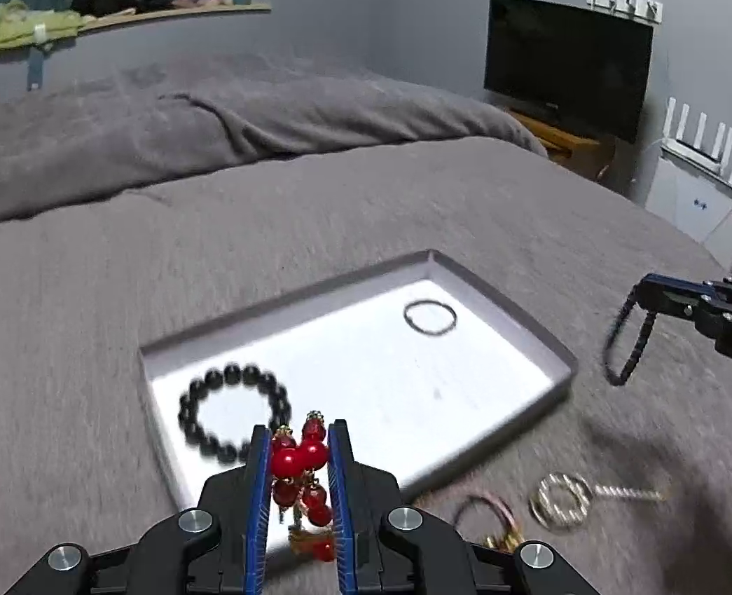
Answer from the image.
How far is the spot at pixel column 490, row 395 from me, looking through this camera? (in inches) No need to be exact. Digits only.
13

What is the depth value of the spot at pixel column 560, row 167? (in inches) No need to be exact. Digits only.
33

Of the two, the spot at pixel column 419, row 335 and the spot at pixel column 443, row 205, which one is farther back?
spot at pixel column 443, row 205

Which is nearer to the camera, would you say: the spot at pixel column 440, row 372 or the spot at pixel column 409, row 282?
spot at pixel column 440, row 372

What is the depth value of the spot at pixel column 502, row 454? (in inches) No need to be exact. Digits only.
11

